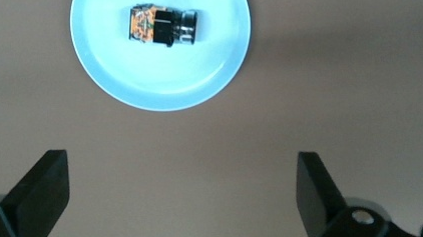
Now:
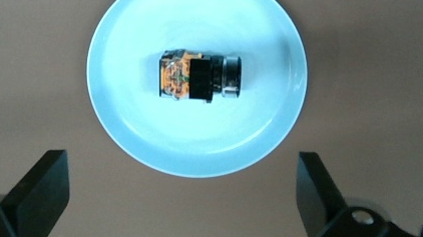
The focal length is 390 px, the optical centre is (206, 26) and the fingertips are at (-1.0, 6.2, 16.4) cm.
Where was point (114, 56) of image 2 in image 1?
[94, 5]
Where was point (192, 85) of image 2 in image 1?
[156, 31]
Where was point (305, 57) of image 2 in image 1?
[249, 18]
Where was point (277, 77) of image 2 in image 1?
[227, 34]
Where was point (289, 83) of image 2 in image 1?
[236, 38]
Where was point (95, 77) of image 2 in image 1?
[77, 20]
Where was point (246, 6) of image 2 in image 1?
out of view
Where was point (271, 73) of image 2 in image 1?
[222, 30]
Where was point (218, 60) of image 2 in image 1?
[178, 13]
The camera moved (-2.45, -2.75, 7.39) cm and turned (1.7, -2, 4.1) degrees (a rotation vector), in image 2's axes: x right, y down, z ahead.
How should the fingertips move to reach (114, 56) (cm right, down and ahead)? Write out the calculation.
Same point in image 1: (94, 5)
Lens distortion: small
With the camera's turn undone = (94, 5) rotated by (-1.7, 2, -4.1) degrees = (108, 24)
Shift in y = 24 - 56 = -32 px
Pixels from centre = 24 - 26 = -2 px
Depth = (focal length × move down - pixels from centre × move ahead) / shift = (390 × (-2.75) - (-2) × 7.39) / (-32) = (-1072.5 - (-14.78)) / (-32) = -1057.72 / (-32) = 33.1 cm
Right of the camera = (x - centre x) × depth / focal length = (114 - 206) × 33.1 / 390 = -7.8 cm
Down from the camera = (y - centre y) × depth / focal length = (56 - 26) × 33.1 / 390 = 2.5 cm
Offset = (right, down, depth) - fingertips = (-7.8, 2.5, 33.1) - (-1.0, 6.2, 16.4) = (-6.8, -3.7, 16.7) cm
Between the fingers? no
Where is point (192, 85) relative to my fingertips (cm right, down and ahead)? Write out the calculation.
Same point in image 1: (156, 31)
Lens distortion: small
With the camera's turn undone = (156, 31) rotated by (-1.7, 2, -4.1) degrees = (171, 46)
Shift in y = 46 - 85 = -39 px
Pixels from centre = 46 - 26 = 20 px
Depth = (focal length × move down - pixels from centre × move ahead) / shift = (390 × (-2.75) - 20 × 7.39) / (-39) = (-1072.5 - 147.8) / (-39) = -1220.3 / (-39) = 31.3 cm
Right of the camera = (x - centre x) × depth / focal length = (192 - 206) × 31.3 / 390 = -1.1 cm
Down from the camera = (y - centre y) × depth / focal length = (85 - 26) × 31.3 / 390 = 4.7 cm
Offset = (right, down, depth) - fingertips = (-1.1, 4.7, 31.3) - (-1.0, 6.2, 16.4) = (-0.1, -1.5, 14.9) cm
Between the fingers? no
